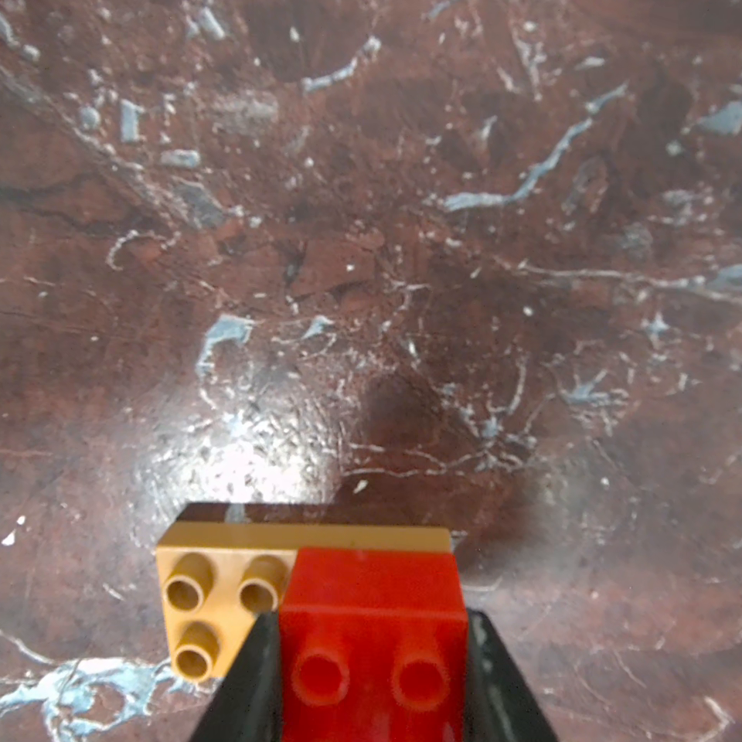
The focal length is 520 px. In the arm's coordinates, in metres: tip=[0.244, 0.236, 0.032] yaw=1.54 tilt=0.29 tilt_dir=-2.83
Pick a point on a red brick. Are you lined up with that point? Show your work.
Red brick: at (372, 703)
Going straight down, the gripper lands at: (371, 637)
Error right in the picture ≈ 0.001 m
Error up in the picture ≈ -0.003 m
Picture right, in the arm's axes = (cos(yaw), sin(yaw)) = (cos(1.54), sin(1.54)) = (0.031, 1.000)
Picture up, in the arm's axes = (-sin(yaw), cos(yaw)) = (-1.000, 0.031)
Move = error right · picture right + error up · picture up = 0.001 · (0.031, 1.000) + (-0.003) · (-1.000, 0.031) = (0.003, 0.001) m
New position = tip + move = (0.244, 0.236) + (0.003, 0.001) = (0.247, 0.237) m
Distance to move = √(0.003² + 0.001²) = 0.003 m
Lined up (within 0.02 m)? 0.003 < 0.02, so yes
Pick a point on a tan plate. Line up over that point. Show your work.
Tan plate: at (217, 597)
Going straight down, the gripper lands at: (371, 637)
Error right in the picture ≈ -0.035 m
Error up in the picture ≈ -0.005 m (as if seen from straight overhead; perspective puts the point's pixel above the landing spot)
Picture right, in the arm's axes = (cos(yaw), sin(yaw)) = (cos(1.54), sin(1.54)) = (0.031, 1.000)
Picture up, in the arm's axes = (-sin(yaw), cos(yaw)) = (-1.000, 0.031)
Move = error right · picture right + error up · picture up = -0.035 · (0.031, 1.000) + (-0.005) · (-1.000, 0.031) = (0.004, -0.035) m
New position = tip + move = (0.244, 0.236) + (0.004, -0.035) = (0.248, 0.201) m
Distance to move = √(0.004² + (-0.035)²) = 0.035 m
Lined up already (within 0.02 m)? 0.035 ≥ 0.02, so no
